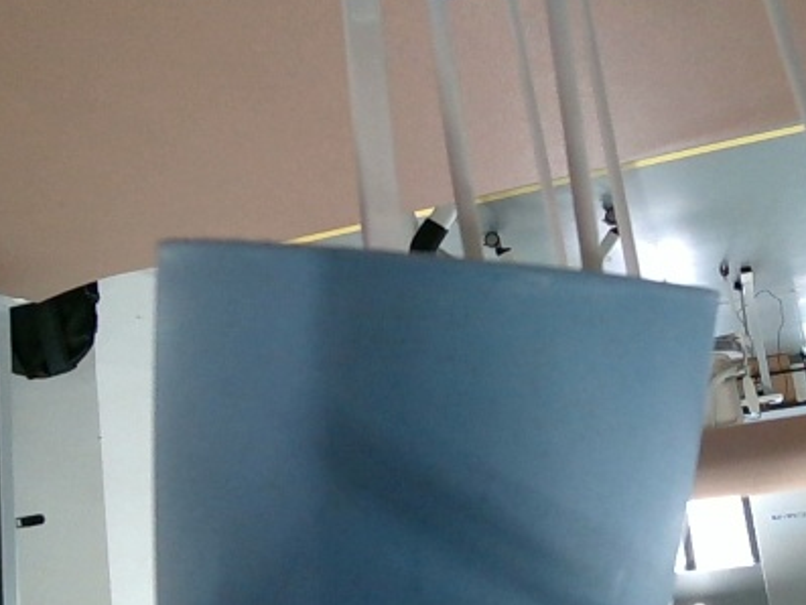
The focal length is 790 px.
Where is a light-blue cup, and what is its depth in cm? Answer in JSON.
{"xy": [431, 536], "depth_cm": 8.2}
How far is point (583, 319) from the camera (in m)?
0.083
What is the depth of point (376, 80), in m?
0.239
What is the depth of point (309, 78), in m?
0.312
